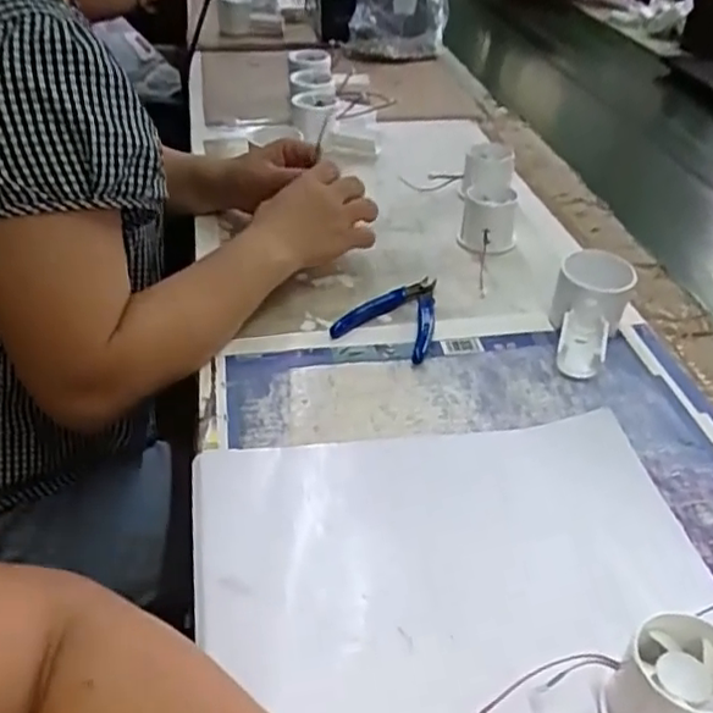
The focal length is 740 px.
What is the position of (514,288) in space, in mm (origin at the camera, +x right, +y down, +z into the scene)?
(142, -61, 667)

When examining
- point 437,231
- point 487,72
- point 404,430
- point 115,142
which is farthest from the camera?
point 487,72

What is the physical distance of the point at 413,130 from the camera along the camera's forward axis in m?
0.975

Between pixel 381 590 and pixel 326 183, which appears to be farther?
pixel 326 183

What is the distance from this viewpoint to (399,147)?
920 millimetres

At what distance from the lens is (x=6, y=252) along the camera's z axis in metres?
0.463

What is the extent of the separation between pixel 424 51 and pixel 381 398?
857mm

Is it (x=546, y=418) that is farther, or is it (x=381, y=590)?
(x=546, y=418)

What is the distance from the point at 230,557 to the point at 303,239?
0.290m

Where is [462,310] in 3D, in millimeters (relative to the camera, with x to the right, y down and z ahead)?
(92, -40, 647)

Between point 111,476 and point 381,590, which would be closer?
point 381,590

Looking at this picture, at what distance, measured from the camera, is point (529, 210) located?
73.0 centimetres

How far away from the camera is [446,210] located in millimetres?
773

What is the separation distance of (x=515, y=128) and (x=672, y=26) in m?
0.672

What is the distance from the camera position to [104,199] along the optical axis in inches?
18.79

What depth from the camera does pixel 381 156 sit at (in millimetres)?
907

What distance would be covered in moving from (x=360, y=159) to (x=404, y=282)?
30.0 centimetres

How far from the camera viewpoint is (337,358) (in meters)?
0.580

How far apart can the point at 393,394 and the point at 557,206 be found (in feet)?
1.313

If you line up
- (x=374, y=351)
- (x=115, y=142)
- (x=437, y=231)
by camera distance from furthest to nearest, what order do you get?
(x=437, y=231) → (x=374, y=351) → (x=115, y=142)

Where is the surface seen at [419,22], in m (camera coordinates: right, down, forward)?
(0.101, -0.534, 1.187)

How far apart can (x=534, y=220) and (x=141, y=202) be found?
0.392 meters

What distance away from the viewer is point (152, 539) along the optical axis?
0.615 metres
